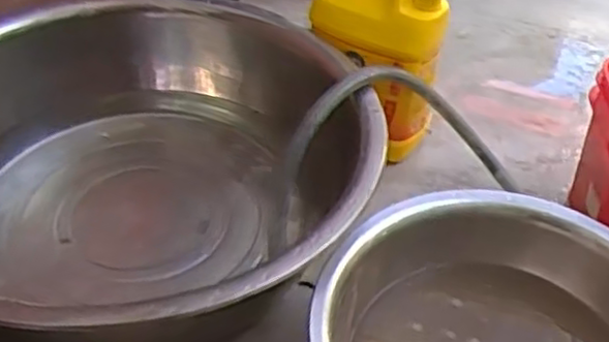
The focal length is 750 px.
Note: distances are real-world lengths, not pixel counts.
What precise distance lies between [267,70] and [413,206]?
11.67 inches

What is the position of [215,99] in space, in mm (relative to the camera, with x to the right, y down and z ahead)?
(-117, -95, 992)

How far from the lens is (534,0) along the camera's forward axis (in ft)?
5.156

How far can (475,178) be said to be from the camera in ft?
3.793

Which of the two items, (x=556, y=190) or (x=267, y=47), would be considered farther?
(x=556, y=190)

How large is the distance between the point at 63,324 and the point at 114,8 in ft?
1.387

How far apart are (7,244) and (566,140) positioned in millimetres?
859

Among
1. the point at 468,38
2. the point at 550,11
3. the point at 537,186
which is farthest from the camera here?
the point at 550,11

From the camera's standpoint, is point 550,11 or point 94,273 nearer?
point 94,273

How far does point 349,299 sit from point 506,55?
2.544 ft

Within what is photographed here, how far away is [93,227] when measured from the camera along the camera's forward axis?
976mm

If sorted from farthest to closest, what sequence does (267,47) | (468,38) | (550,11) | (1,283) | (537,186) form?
(550,11)
(468,38)
(537,186)
(267,47)
(1,283)

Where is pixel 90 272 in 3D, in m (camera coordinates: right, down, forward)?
(-0.264, 0.125, 0.943)

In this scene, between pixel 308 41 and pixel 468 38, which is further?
pixel 468 38

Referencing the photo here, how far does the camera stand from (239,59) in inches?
38.98

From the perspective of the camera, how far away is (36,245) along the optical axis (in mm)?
973

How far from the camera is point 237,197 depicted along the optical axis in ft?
3.529

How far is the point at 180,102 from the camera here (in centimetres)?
101.9

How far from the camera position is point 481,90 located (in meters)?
1.309

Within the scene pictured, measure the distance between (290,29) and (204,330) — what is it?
423 millimetres

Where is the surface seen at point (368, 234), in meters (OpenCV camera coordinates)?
(0.072, 0.071, 0.836)

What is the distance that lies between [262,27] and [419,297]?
413 millimetres

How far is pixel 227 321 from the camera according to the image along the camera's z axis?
90.0 cm
